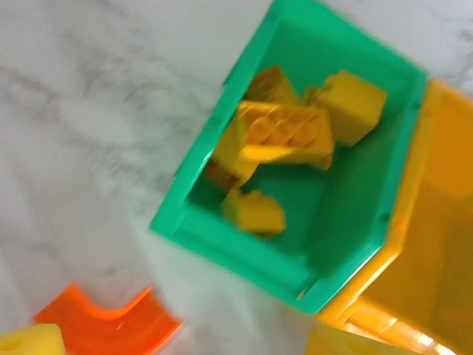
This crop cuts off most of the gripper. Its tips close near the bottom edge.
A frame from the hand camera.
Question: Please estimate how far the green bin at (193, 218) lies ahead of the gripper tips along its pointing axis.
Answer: 14.2 centimetres along the approach axis.

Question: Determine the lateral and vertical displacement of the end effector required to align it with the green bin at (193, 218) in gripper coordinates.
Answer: The alignment correction needed for the green bin at (193, 218) in the gripper's own frame is 0.4 centimetres to the right and 4.5 centimetres down.

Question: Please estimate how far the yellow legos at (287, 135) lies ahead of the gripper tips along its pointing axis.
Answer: 18.6 centimetres along the approach axis.

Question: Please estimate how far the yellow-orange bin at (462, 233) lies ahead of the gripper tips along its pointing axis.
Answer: 22.0 centimetres along the approach axis.

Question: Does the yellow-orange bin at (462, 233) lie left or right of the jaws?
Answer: From what I can see, right.

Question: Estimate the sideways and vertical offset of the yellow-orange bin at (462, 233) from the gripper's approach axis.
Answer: The gripper should go 22.8 centimetres to the right and 10.0 centimetres down.

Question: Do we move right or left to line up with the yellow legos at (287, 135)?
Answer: Should be right.

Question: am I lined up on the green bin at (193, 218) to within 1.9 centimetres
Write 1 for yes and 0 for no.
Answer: 0

